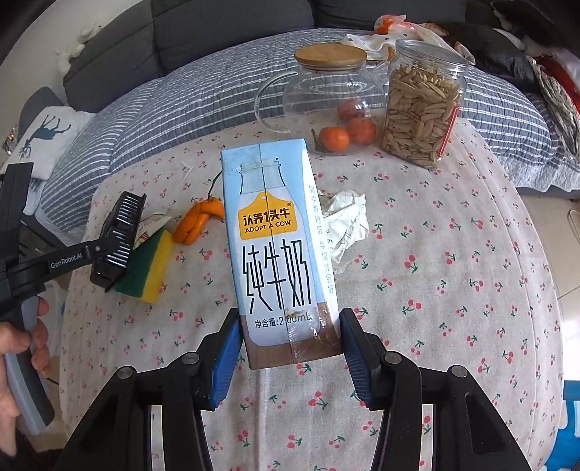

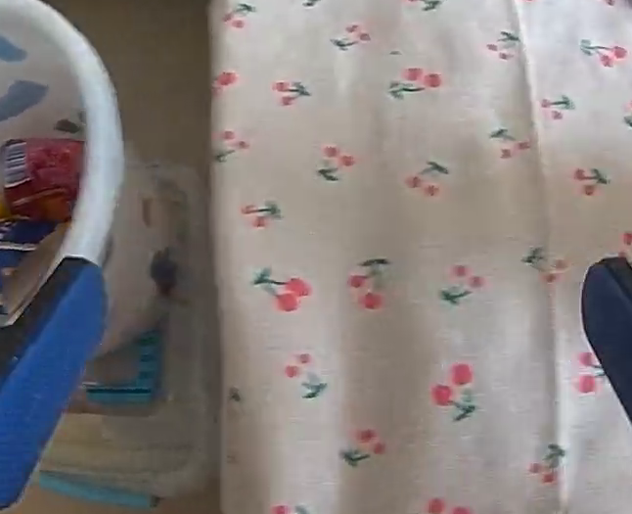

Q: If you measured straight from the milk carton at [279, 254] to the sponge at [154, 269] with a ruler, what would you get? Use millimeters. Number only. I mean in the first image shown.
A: 192
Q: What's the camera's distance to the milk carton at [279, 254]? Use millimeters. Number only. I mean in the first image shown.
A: 106
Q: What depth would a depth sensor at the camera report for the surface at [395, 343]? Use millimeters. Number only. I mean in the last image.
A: 192
